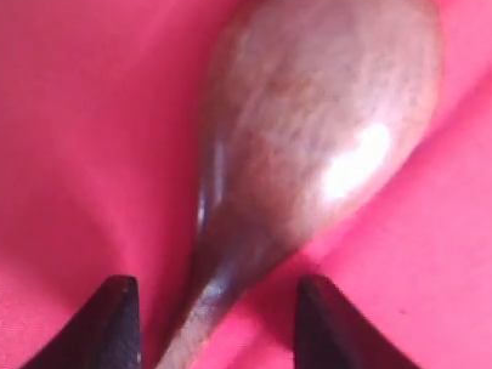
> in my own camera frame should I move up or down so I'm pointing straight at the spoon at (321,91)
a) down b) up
b) up
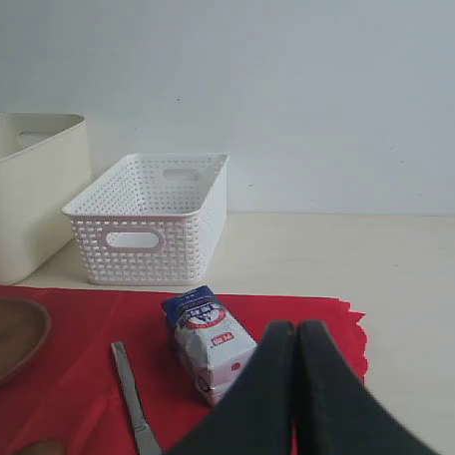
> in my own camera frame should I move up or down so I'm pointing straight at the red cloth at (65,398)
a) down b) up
a) down
